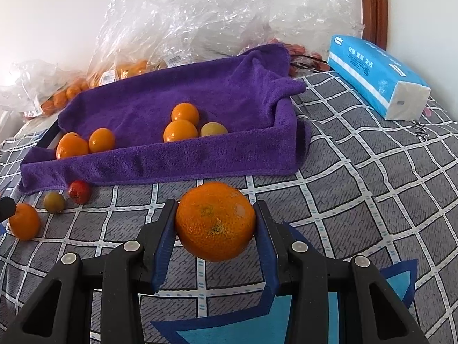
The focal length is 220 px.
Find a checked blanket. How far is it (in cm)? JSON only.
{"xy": [369, 192], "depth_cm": 12.6}
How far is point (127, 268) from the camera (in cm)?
6.3
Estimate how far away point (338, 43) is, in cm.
25.7
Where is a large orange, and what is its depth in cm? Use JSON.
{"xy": [215, 221], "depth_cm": 9.4}
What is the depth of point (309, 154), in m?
0.182
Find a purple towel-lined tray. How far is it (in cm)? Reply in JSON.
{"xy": [177, 161], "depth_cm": 17.9}
